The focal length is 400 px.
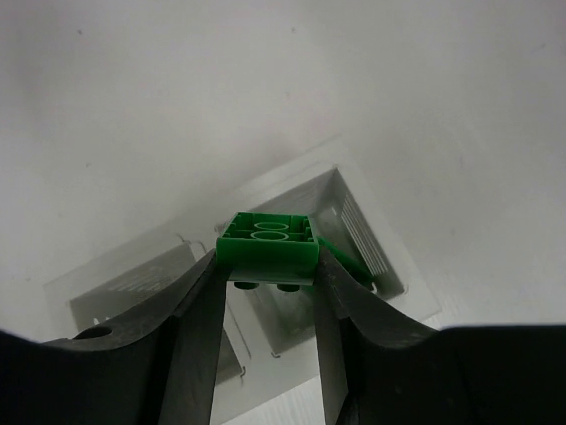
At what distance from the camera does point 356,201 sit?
0.211m

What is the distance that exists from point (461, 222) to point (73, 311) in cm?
29.2

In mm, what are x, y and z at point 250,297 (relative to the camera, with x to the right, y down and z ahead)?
(-17, 45, 210)

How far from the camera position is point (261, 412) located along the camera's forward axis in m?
0.315

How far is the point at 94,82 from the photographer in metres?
0.400

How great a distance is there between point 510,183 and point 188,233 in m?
0.274

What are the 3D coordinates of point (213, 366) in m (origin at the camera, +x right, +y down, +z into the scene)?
(-0.020, 0.045, 0.116)

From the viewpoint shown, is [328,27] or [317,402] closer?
[317,402]

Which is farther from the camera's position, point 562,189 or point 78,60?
point 78,60

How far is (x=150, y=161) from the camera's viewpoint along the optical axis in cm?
37.3

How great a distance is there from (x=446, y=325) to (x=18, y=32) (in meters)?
0.520

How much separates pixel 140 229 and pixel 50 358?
1.094 feet

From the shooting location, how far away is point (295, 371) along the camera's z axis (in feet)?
0.648

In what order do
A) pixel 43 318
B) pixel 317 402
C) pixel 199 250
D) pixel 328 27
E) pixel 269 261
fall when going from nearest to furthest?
pixel 269 261 → pixel 199 250 → pixel 317 402 → pixel 43 318 → pixel 328 27

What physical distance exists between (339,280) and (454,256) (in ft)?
0.833

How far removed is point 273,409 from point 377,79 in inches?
11.87

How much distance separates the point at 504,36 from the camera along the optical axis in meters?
0.364

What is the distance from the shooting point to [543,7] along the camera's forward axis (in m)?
0.366

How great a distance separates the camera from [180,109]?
1.253 feet

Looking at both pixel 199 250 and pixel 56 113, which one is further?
pixel 56 113

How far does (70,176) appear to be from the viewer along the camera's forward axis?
37.9 cm

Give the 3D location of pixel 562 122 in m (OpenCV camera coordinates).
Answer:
(0.245, -0.079, 0.340)

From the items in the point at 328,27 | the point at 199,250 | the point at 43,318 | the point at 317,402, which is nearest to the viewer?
the point at 199,250
